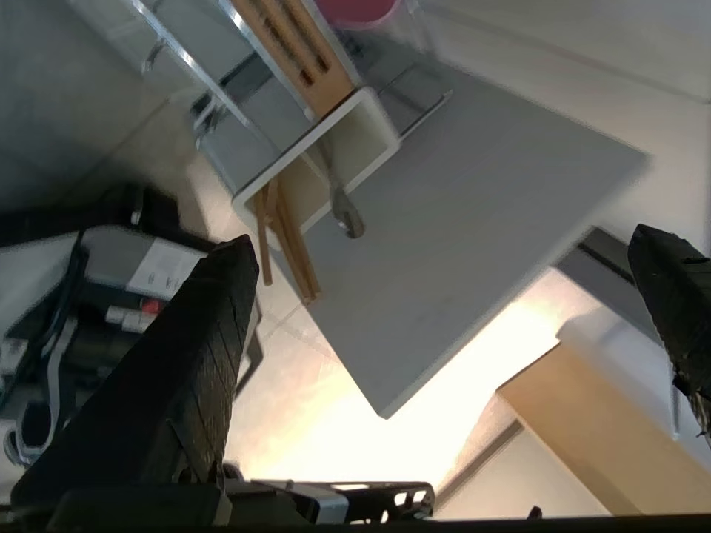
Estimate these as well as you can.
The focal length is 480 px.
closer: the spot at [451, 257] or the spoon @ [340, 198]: spot at [451, 257]
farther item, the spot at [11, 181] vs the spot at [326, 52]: spot at [11, 181]
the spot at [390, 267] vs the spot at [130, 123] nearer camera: spot at [390, 267]
